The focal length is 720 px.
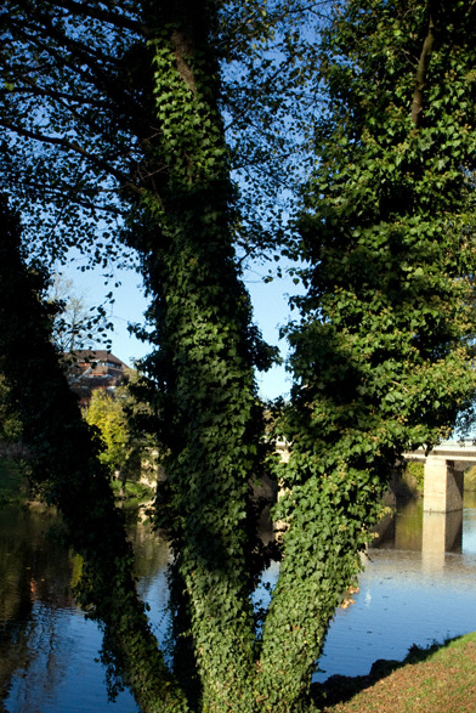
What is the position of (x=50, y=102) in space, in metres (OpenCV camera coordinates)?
(-2.97, -4.02, 11.50)

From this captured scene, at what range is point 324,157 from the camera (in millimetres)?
9304

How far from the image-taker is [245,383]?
8.74 m

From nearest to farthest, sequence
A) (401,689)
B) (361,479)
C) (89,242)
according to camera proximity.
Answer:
(361,479)
(401,689)
(89,242)

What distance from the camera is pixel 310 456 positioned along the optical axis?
848 cm

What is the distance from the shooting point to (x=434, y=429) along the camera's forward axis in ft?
27.5

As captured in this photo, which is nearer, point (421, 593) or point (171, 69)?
point (171, 69)

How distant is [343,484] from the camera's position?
822cm

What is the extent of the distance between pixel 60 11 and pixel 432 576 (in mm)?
22957

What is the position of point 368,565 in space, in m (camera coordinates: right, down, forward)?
(5.28, 8.44, 28.75)

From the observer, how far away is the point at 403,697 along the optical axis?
9.61 m

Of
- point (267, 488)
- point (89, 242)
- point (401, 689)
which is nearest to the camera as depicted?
point (401, 689)

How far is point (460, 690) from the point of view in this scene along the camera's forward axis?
9.41 metres

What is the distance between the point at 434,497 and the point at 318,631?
52160 millimetres

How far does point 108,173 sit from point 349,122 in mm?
3736

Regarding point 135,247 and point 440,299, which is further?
point 135,247

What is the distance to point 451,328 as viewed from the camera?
857cm

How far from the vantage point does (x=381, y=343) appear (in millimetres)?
8319

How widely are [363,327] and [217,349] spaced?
176cm

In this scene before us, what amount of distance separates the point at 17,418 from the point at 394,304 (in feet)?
16.4

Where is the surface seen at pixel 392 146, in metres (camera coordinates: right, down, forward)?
(1.87, -2.54, 8.78)

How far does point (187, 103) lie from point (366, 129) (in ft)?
7.30

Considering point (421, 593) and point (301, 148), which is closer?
point (301, 148)
